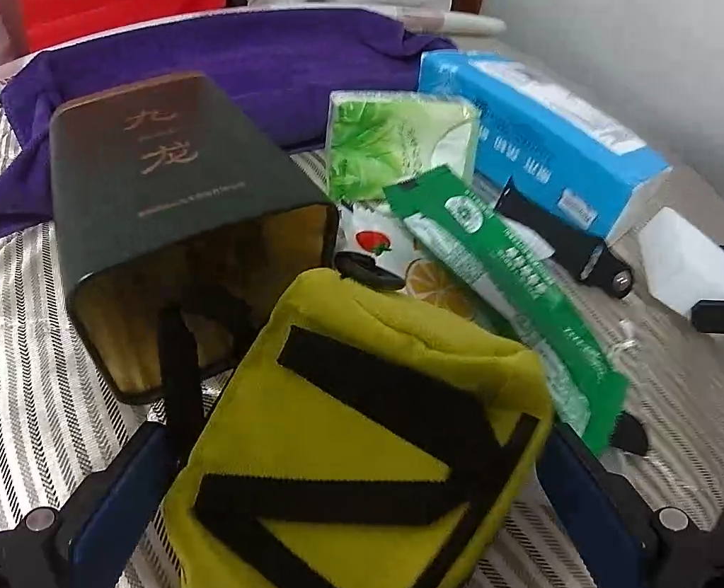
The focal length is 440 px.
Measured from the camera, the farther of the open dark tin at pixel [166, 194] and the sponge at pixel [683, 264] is the sponge.
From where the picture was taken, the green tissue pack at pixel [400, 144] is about 203 millimeters away.
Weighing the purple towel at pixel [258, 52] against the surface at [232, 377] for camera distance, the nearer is the surface at [232, 377].
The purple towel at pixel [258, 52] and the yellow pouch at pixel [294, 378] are 354 millimeters apart.
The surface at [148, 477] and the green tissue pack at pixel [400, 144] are 178 millimeters apart.
